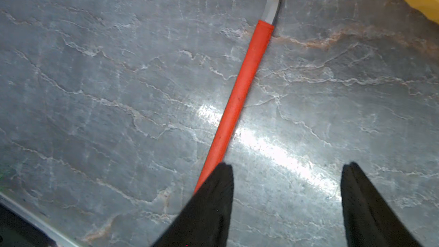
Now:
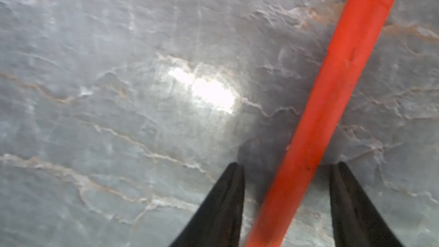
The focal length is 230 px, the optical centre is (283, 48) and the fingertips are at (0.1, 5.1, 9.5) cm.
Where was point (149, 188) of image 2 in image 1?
[167, 118]
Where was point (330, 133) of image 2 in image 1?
[249, 83]
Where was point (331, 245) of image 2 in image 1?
[256, 152]
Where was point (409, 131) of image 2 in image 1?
[291, 88]
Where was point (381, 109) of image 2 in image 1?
[277, 76]
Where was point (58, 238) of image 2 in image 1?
[118, 147]
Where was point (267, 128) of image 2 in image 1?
[225, 86]
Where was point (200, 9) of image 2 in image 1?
[198, 29]
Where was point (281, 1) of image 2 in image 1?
[232, 26]
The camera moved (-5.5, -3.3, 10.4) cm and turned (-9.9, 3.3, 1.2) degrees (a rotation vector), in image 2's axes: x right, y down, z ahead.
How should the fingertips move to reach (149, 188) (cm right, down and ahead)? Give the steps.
In image 1: (167, 118)
Lens distortion: small
Without the rotation = (167, 118) rotated by (9.9, -3.3, -1.2) degrees = (156, 80)
Parallax in y = 80 - 188 = -108 px
Pixels from centre = 80 - 48 = 32 px
Depth = (focal length * move down - pixels from centre * move ahead) / parallax = (230 * (-3.3) - 32 * 10.4) / (-108) = (-759 - 332.8) / (-108) = -1091.8 / (-108) = 10.1 cm
Right of the camera: about -5.9 cm
Down from the camera: about 5.8 cm
From the fingertips = (right, down, depth) - fingertips = (-5.9, 5.8, 10.1) - (0.1, 5.1, 9.5) = (-6.0, 0.7, 0.6) cm
Between the fingers? no
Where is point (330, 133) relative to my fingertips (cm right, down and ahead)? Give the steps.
In image 1: (249, 83)
Lens distortion: small
Without the rotation = (249, 83) rotated by (9.9, -3.3, -1.2) degrees = (236, 44)
Parallax in x = 236 - 330 = -94 px
Pixels from centre = 236 - 283 = -47 px
Depth = (focal length * move right - pixels from centre * move ahead) / parallax = (230 * (-5.5) - (-47) * 10.4) / (-94) = (-1265 - (-488.8)) / (-94) = -776.2 / (-94) = 8.3 cm
Right of the camera: about 1.7 cm
Down from the camera: about 2.8 cm
From the fingertips = (right, down, depth) - fingertips = (1.7, 2.8, 8.3) - (0.1, 5.1, 9.5) = (1.6, -2.3, -1.2) cm
Between the fingers? no
